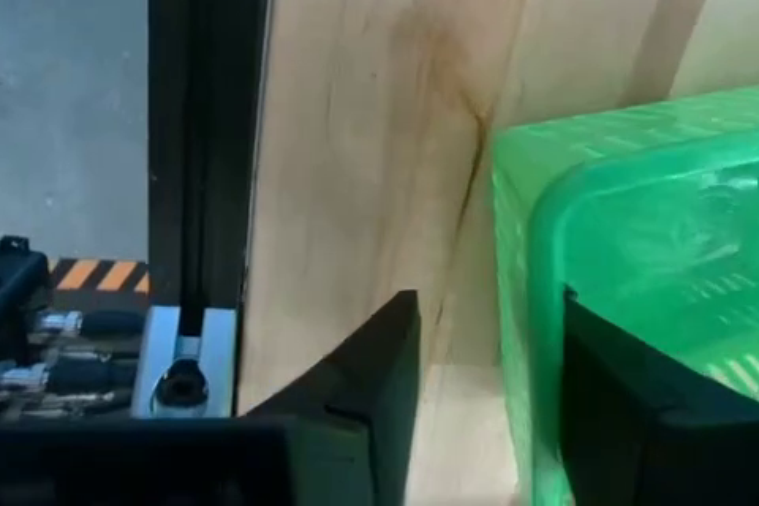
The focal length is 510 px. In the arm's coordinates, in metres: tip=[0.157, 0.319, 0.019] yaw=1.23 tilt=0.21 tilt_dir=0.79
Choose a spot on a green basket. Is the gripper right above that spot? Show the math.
Green basket: pixel (709, 253)
Where the gripper would land: (451, 251)
Offset right in the image ~ 0.076 m
Offset up in the image ~ -0.008 m
Image right, in the arm's axes = (cos(yaw), sin(yaw)) = (cos(1.23), sin(1.23)) = (0.334, 0.942)
Image up, in the arm's axes = (-sin(yaw), cos(yaw)) = (-0.942, 0.334)
Move = offset right * image right + offset up * image up = 0.076 * (0.334, 0.942) + (-0.008) * (-0.942, 0.334) = (0.033, 0.069) m
New position = tip + move = (0.157, 0.319) + (0.033, 0.069) = (0.190, 0.388) m
Distance to move = sqrt(0.033**2 + 0.069**2) = 0.076 m
Lined up (within 0.02 m)? 0.076 >= 0.02, so no
